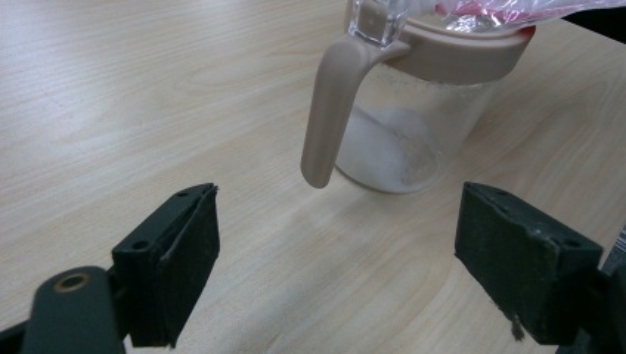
What's the range from the camera to the beige handle at (328, 117)?
1: 7 cm
2: 13 cm
3: 23 cm
4: 4 cm
-> 2
What's the range from the camera to the jar at (403, 123)?
1: 7 cm
2: 15 cm
3: 2 cm
4: 4 cm
-> 2
What's the range from the camera to pixel (327, 67)?
1: 22 cm
2: 12 cm
-> 2
What's the range from the camera to pixel (296, 34)?
1: 30 cm
2: 43 cm
-> 1
What's the range from the camera to pixel (297, 137)?
1: 36 cm
2: 62 cm
3: 21 cm
-> 3
What's the range from the camera to pixel (350, 316)?
1: 28 cm
2: 14 cm
-> 2
What's the camera depth reading for pixel (241, 22)?
1: 68 cm
2: 46 cm
3: 31 cm
-> 3
How far into the scene is pixel (451, 70), counting from the camera?
1: 12 cm
2: 18 cm
-> 1
